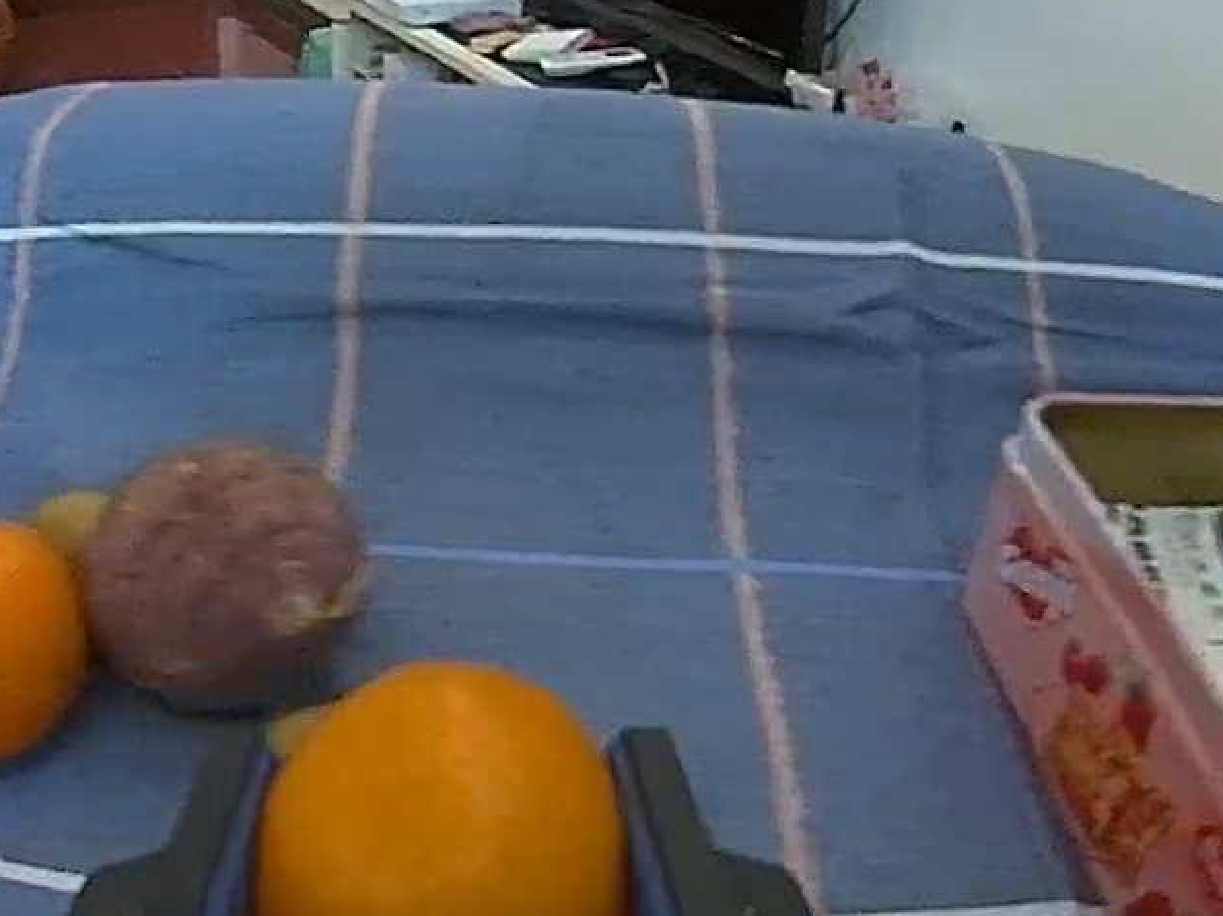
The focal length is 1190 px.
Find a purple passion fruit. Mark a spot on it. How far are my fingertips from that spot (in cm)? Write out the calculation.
Where the fingertips would meet: pixel (436, 774), depth ≈ 13.1 cm
Purple passion fruit: pixel (222, 572), depth ≈ 19.3 cm
Ahead = object depth - fingertip depth = 19.3 - 13.1 = 6.2 cm
Right of the fingertips ≈ -3.5 cm
Down from the fingertips ≈ -1.7 cm
Distance = sqrt(ahead^2 + right^2 + down^2) = sqrt(6.2^2 + (-3.5)^2 + (-1.7)^2) = 7.3 cm
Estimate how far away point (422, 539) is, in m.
0.258
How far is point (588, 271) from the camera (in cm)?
29.1
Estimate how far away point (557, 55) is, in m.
1.769
